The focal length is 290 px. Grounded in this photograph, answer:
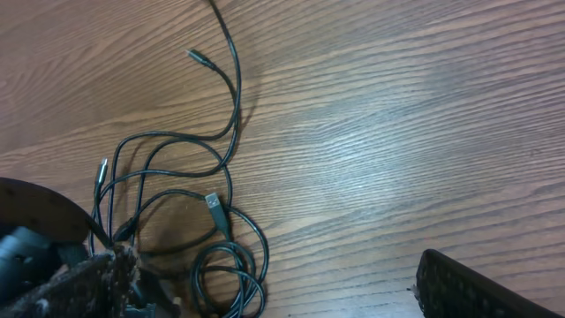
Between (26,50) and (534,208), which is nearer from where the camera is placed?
(534,208)

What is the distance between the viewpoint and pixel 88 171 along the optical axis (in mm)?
387

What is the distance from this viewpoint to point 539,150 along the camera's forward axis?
23.5cm

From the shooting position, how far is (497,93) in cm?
24.9

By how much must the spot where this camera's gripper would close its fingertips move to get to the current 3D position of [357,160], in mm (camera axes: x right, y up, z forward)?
(75, 32, 185)

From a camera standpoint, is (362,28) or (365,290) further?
(362,28)

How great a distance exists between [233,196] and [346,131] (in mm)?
140

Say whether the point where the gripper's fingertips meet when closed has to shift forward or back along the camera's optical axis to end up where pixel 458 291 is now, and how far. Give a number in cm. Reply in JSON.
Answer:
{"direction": "back", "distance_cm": 2.1}

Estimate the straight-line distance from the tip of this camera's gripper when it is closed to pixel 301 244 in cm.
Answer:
20.1

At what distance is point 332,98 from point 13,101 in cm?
50.6

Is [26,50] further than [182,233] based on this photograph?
Yes

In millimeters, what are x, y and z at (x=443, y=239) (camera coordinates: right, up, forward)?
(144, -72, 250)

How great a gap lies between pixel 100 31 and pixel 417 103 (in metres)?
0.434

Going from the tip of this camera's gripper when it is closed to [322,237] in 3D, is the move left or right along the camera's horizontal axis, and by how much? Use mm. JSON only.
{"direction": "right", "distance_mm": 42}

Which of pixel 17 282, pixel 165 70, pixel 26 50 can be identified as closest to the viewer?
pixel 17 282

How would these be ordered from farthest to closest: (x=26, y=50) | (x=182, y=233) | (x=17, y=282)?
(x=26, y=50)
(x=182, y=233)
(x=17, y=282)

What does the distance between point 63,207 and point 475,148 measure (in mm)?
327

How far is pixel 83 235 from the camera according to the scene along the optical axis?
0.181 meters

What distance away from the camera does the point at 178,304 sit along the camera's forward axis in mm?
320

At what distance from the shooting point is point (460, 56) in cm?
26.1

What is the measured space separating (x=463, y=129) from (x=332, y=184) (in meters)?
0.127

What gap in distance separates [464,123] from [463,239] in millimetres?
102

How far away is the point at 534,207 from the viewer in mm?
232

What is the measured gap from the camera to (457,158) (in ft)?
0.830

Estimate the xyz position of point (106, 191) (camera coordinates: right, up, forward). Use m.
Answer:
(-0.227, -0.044, 0.373)

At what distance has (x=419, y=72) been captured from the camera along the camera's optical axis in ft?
0.887

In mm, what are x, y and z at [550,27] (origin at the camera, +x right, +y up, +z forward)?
(230, 110, 242)
